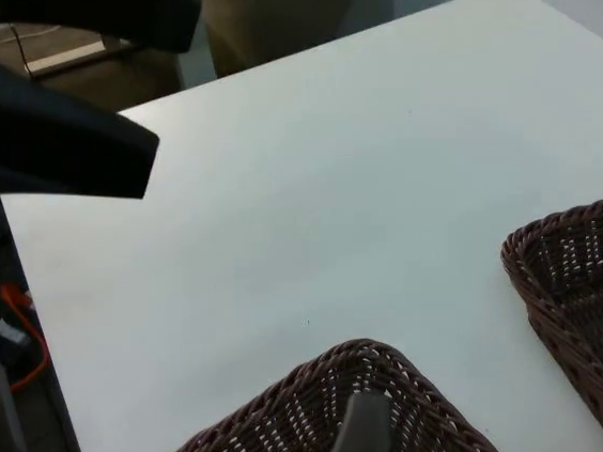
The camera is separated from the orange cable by 1.45 m.
